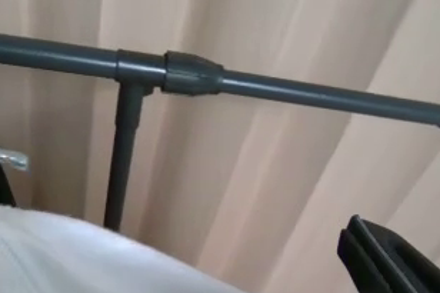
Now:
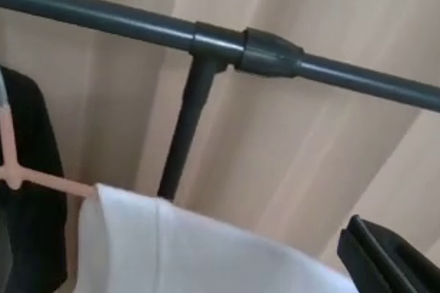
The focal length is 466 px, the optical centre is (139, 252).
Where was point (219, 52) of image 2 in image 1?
[143, 77]
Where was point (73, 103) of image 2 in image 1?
[17, 131]
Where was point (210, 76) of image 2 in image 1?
[139, 100]
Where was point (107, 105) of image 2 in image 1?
[49, 131]
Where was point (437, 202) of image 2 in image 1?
[376, 190]
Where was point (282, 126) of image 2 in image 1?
[221, 134]
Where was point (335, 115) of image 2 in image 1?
[269, 118]
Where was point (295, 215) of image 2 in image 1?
[246, 217]
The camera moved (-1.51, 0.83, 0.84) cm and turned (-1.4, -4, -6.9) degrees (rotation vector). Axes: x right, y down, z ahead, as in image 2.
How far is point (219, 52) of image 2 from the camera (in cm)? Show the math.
Same point in image 1: (143, 77)
Lens distortion: small
With the camera's turn undone = (143, 77) rotated by (1.4, 4, 6.9) degrees = (198, 67)
Disparity in x = 198 - 219 = -21 px
Pixels from centre = 198 - 139 = 59 px
Depth = (focal length * move right - pixels from centre * move ahead) / disparity = (466 * (-1.51) - 59 * 0.84) / (-21) = (-703.66 - 49.56) / (-21) = -753.22 / (-21) = 35.9 cm
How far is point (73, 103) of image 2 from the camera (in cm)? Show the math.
Same point in image 1: (17, 131)
Lens distortion: small
With the camera's turn undone = (17, 131) rotated by (1.4, 4, 6.9) degrees = (66, 109)
Disparity in x = 66 - 73 = -7 px, too small to triangulate
Depth by eye ≈ 72.6 cm
